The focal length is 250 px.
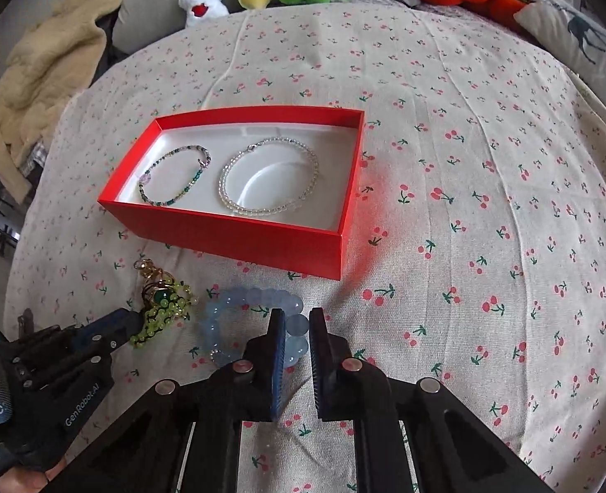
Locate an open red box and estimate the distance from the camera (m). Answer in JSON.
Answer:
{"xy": [231, 237], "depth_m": 0.136}

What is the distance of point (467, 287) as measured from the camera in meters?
0.135

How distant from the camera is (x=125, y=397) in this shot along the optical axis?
0.130 metres

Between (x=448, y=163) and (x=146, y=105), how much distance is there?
0.397 metres

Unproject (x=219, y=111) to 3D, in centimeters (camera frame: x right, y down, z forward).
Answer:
(-6.3, -10.3, 16.6)

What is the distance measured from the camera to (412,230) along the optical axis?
157 mm

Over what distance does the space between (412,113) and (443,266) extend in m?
0.151

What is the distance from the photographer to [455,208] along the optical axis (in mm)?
159

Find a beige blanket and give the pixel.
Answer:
(37, 75)

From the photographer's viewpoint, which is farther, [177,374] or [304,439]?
[177,374]

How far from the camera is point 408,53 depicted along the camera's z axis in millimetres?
249

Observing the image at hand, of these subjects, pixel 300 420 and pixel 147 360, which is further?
pixel 147 360

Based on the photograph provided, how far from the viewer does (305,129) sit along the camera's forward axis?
0.525 feet

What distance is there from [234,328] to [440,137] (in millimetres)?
227

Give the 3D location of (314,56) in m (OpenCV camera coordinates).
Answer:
(0.016, -0.243, 0.258)

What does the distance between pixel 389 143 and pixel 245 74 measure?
20.4cm

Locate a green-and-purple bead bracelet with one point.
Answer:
[173,175]

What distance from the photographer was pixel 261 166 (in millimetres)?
160

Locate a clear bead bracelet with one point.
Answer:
(268, 178)

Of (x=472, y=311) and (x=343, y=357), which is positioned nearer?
(x=343, y=357)

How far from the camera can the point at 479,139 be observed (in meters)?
0.181

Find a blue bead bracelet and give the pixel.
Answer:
(239,303)

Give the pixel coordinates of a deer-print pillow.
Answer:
[586, 42]
